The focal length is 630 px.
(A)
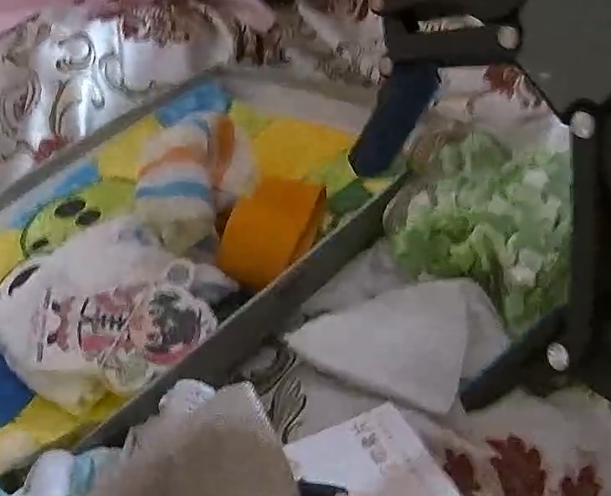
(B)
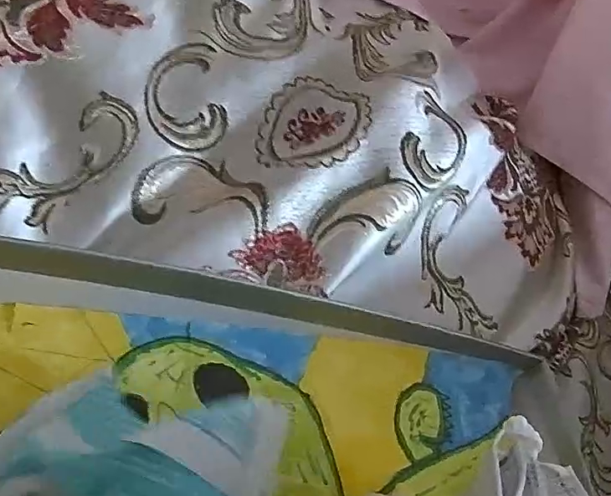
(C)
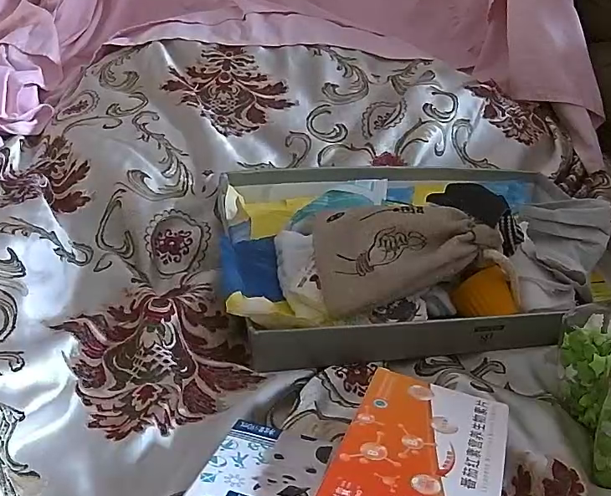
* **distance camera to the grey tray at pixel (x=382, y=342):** 42.2 cm
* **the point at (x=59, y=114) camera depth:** 75.3 cm
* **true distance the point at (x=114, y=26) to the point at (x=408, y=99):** 56.0 cm
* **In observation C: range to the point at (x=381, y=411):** 29.7 cm
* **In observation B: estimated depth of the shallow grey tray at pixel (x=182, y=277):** 24.8 cm
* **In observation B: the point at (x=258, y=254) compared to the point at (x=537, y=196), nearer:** The point at (x=258, y=254)
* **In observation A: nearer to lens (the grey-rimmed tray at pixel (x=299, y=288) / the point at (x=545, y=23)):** The point at (x=545, y=23)
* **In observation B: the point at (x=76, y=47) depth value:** 29.3 cm
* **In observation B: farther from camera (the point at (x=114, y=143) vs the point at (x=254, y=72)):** The point at (x=254, y=72)
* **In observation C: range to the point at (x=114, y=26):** 100.3 cm
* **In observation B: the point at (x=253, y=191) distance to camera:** 29.9 cm
